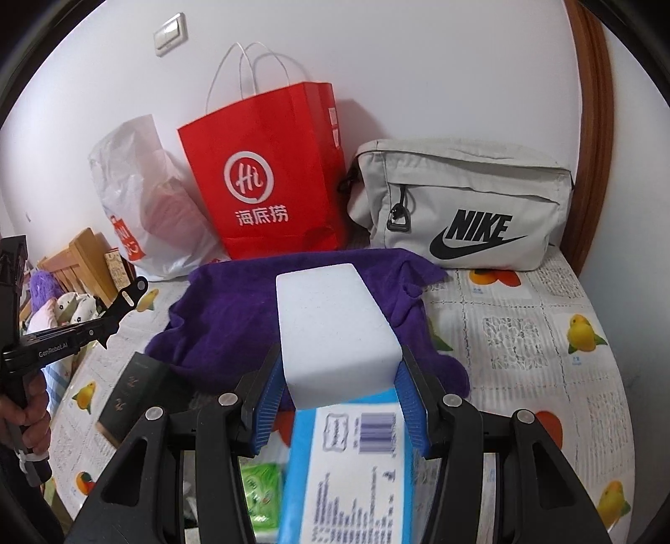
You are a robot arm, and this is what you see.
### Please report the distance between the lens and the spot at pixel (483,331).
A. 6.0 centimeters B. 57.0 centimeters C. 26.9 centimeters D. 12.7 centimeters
C

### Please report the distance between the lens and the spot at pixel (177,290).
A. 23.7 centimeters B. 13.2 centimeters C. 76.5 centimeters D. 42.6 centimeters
D

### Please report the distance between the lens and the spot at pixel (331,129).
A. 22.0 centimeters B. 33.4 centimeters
B

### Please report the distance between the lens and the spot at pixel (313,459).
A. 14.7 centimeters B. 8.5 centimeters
A

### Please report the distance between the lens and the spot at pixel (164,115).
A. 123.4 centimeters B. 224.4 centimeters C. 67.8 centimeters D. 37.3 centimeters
D

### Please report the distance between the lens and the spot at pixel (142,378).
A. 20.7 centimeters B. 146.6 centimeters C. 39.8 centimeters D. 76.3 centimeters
A

